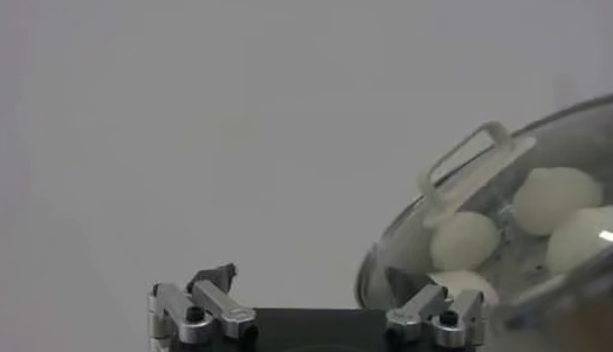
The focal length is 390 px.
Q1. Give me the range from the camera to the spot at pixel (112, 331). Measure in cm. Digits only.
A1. 60.1

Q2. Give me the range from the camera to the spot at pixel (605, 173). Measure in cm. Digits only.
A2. 36.7

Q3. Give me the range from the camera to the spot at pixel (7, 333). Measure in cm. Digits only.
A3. 58.6

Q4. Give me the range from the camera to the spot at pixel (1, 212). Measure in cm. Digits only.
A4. 58.8

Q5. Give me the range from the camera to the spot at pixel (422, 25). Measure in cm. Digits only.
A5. 64.3

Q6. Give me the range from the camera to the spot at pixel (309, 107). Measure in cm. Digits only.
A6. 63.2

